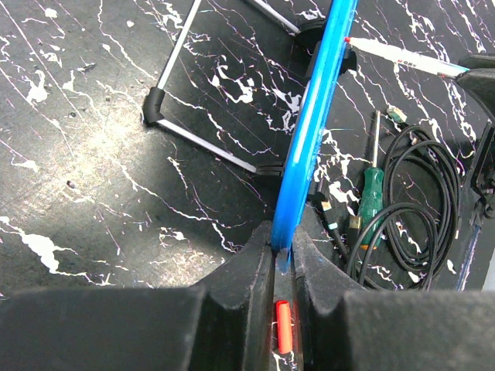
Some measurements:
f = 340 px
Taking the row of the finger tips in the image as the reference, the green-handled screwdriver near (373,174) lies above it.
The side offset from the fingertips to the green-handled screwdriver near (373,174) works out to 95 mm right.
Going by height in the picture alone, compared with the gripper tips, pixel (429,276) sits lower.
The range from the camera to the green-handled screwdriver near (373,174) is 356 mm.
